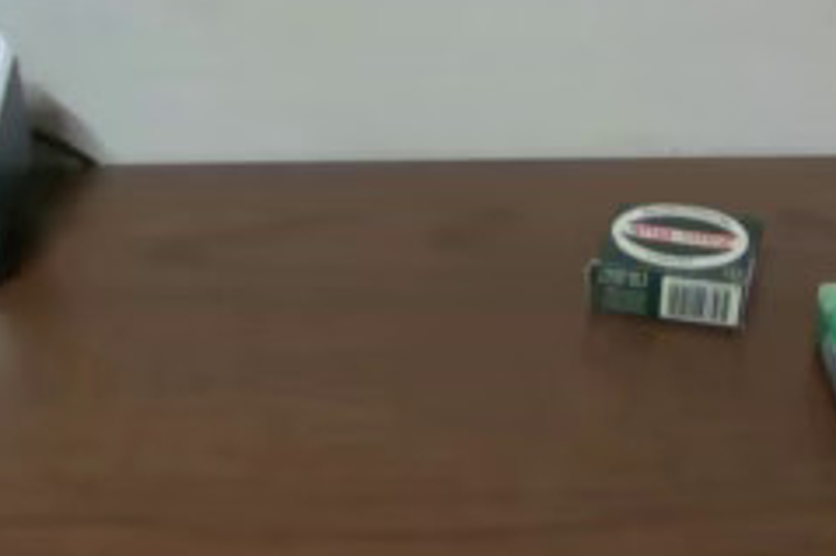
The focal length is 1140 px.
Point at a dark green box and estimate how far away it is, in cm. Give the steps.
Position in the image: (673, 271)
Opposite edges: (601, 253), (754, 272)
Apparent size = √((754 - 601)² + (272 - 253)²) = 154 px
Physical size ≈ 6.0 cm
Depth = focal length · physical size / apparent size = 1140 · 6.0 / 154 = 44.4 cm
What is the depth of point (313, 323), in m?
0.47
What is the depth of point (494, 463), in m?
0.39
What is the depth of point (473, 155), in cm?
60.9
